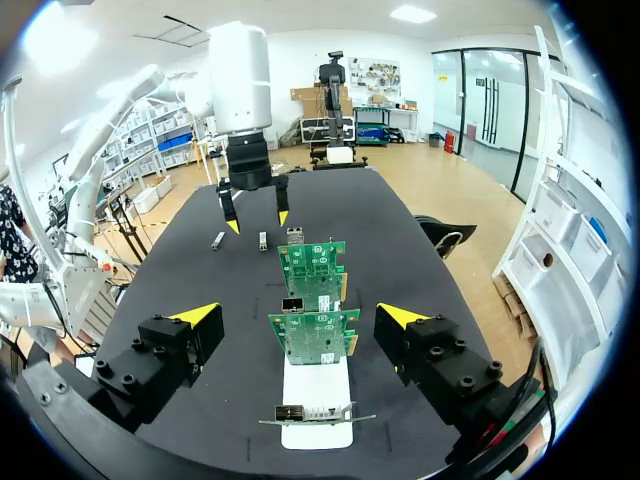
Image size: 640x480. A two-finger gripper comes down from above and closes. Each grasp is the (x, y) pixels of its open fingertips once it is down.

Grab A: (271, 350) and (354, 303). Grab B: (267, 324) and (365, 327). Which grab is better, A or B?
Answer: B

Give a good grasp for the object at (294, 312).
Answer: [[276, 299], [360, 353]]

